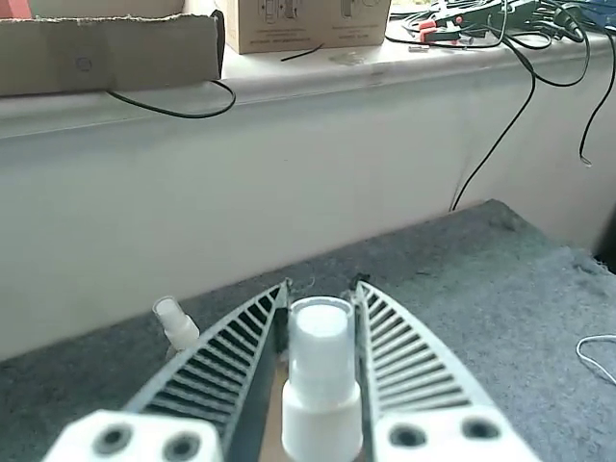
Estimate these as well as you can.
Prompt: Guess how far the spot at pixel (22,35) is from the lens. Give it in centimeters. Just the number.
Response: 29.3

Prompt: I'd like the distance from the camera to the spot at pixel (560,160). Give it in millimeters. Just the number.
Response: 852

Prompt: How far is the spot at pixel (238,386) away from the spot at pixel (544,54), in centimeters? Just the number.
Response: 70.3

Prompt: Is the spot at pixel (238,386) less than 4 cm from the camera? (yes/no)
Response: No

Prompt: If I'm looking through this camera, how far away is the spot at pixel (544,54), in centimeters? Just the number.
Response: 62.8

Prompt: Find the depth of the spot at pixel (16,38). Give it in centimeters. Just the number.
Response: 29.3

